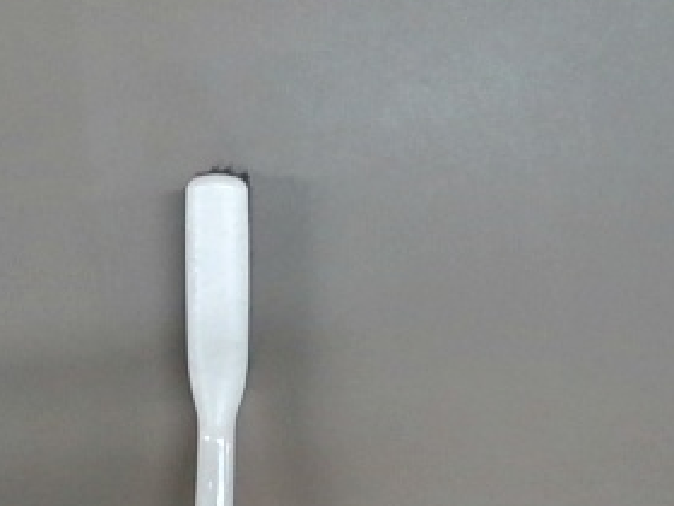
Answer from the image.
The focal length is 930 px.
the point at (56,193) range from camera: 23.8 inches
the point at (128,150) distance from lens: 23.7 inches
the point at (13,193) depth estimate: 23.7 inches
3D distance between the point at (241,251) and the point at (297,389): 4.2 inches
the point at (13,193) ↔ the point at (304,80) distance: 8.0 inches
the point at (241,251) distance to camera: 22.5 inches
